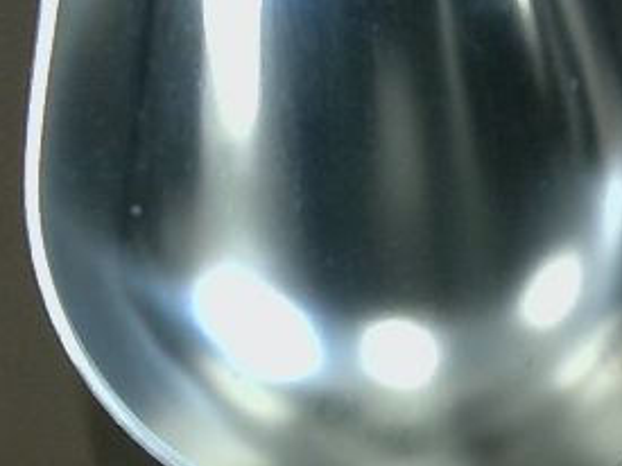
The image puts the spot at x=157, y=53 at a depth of 15.2 centimetres.
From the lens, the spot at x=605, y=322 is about 14.6 centimetres away.
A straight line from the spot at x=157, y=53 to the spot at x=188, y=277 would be 3.2 centimetres long.
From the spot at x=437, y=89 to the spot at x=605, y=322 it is 4.4 centimetres.
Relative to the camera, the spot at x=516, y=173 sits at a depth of 15.7 centimetres.
